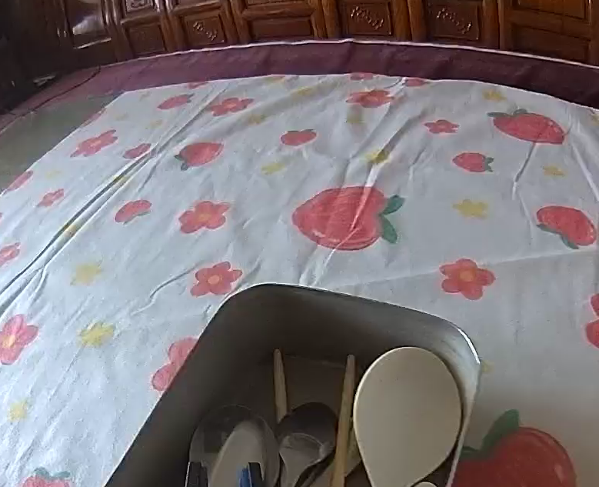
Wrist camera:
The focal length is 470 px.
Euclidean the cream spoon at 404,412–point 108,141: 514 mm.
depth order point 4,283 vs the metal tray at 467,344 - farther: Point 4,283.
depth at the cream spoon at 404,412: 192 mm.
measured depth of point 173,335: 286 mm.
